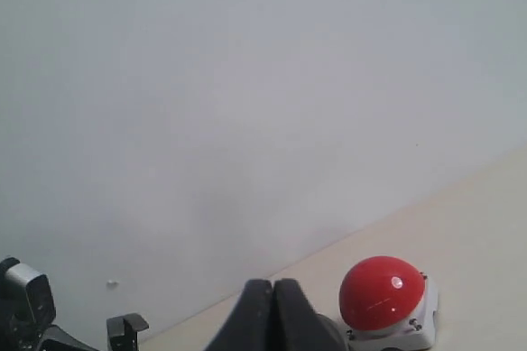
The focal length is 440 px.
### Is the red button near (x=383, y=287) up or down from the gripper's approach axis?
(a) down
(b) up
a

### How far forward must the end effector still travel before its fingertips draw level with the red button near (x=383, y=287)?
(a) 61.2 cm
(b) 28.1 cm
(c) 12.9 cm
b

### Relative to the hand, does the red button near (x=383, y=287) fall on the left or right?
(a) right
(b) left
a

